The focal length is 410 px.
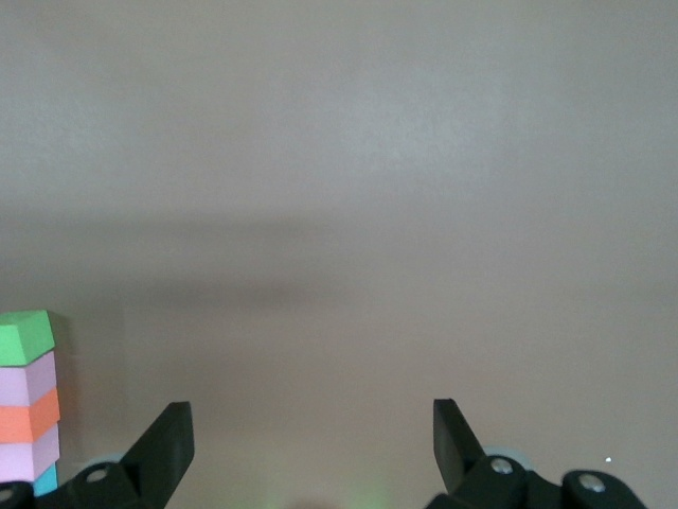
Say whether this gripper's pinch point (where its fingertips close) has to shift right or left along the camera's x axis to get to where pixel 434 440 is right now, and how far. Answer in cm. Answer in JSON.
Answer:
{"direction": "right", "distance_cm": 5.0}

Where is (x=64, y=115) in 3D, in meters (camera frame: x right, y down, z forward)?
(-0.378, -0.192, 0.553)

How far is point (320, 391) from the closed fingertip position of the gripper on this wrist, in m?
0.505

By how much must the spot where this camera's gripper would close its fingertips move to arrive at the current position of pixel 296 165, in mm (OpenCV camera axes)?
(-52, -185, 405)

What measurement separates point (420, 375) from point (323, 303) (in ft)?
0.623

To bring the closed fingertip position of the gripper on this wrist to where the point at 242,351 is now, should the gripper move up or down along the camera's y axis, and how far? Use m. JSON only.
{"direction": "down", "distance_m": 0.087}

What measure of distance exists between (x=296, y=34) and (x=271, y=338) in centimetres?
42.8

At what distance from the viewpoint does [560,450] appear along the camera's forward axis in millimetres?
667

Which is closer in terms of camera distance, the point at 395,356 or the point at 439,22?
the point at 439,22

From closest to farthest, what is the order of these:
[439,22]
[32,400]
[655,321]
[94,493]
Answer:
[94,493], [439,22], [32,400], [655,321]

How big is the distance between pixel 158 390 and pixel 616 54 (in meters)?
0.815

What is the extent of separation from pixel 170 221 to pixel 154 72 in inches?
7.84

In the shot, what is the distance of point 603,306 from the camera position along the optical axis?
61.2 cm

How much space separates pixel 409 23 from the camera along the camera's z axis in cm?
52.8

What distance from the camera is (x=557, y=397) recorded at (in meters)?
0.645

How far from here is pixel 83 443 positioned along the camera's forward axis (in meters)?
0.663

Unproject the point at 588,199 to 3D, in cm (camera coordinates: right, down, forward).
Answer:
(35.0, -8.0, 57.7)

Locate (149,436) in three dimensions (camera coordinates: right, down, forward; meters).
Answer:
(-0.064, 0.060, 0.135)

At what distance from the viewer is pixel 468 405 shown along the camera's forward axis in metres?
0.648

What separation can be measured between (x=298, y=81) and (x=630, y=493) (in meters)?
0.549

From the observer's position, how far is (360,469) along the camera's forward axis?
0.676 metres

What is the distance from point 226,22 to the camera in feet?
1.731

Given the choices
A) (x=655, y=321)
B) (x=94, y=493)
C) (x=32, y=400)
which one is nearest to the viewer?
(x=94, y=493)

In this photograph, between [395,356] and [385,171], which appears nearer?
[385,171]

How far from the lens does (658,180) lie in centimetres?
57.1

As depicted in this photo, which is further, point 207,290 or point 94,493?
point 207,290

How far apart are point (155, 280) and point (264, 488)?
1.285ft
